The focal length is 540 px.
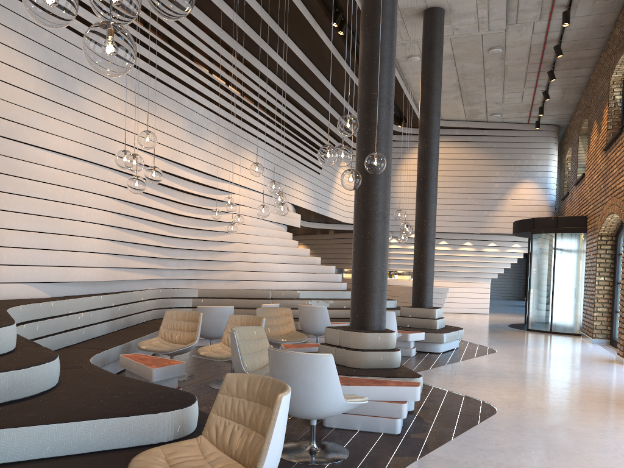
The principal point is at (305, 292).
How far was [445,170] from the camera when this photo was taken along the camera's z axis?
56.6 feet

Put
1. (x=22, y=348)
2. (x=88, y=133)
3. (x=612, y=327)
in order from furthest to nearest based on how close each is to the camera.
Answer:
(x=612, y=327) > (x=88, y=133) > (x=22, y=348)

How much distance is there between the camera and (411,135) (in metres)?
17.2

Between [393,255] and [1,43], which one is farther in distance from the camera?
[393,255]

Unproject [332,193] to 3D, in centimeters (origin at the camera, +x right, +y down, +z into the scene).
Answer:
(78, -290, 1578)

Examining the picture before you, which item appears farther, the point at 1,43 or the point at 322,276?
the point at 322,276

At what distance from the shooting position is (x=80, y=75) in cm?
623

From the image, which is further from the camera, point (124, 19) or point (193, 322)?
point (193, 322)

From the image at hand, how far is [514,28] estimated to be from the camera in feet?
34.4

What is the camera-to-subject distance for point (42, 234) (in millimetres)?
5795

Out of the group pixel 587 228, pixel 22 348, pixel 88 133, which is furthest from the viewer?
pixel 587 228

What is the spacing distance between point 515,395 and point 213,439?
4244mm

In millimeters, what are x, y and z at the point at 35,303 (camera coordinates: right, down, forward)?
(-2596, 112, 5164)

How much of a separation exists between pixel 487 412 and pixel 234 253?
6.23m

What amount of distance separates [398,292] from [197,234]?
391 inches

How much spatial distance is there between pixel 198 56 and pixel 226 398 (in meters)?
7.52

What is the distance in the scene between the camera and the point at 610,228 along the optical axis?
34.9ft

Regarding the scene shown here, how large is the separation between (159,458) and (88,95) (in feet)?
17.3

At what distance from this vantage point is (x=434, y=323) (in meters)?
9.34

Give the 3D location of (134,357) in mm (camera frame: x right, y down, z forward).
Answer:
(-1740, 662, 5453)

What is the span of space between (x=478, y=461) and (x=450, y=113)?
14.2m

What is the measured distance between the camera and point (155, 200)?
315 inches

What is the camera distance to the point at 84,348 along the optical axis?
19.4 ft
